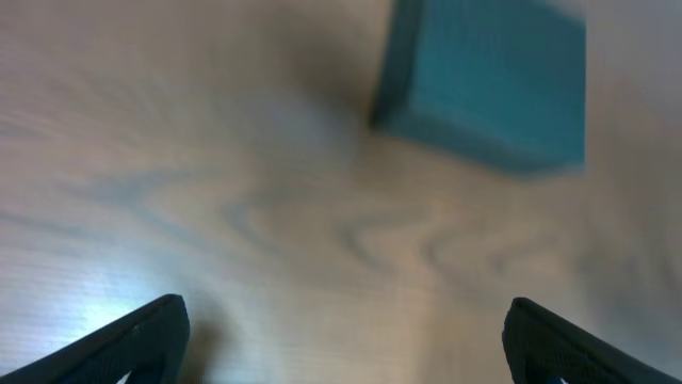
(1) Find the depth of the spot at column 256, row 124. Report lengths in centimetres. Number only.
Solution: 33.2
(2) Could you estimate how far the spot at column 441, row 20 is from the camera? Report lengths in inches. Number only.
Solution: 12.1
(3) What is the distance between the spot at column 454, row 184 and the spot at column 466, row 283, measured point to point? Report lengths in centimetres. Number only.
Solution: 11.3
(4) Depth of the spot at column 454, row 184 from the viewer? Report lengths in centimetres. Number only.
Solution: 39.9
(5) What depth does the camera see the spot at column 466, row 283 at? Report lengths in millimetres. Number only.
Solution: 389
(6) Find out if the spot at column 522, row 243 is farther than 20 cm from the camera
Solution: yes
